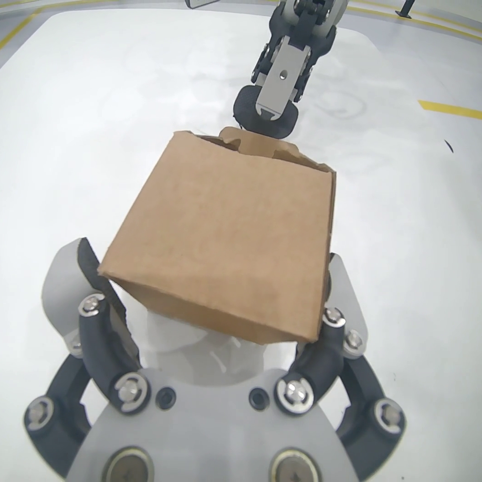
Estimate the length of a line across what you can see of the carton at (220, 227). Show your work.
Physical size ~ 8.0 cm
Edge pixels: (133, 203), (329, 259)
Apparent size = sqrt((329 - 133)**2 + (259 - 203)**2) = 204 px
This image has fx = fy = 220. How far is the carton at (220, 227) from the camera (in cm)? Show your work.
Distance = focal length * physical size / apparent size = 220 * 8.0 / 204 = 8.6 cm
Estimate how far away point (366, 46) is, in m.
0.36
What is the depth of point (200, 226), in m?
0.08
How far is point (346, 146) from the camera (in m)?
0.23
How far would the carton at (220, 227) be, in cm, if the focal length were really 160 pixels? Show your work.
Distance = focal length * physical size / apparent size = 160 * 8.0 / 204 = 6.3 cm
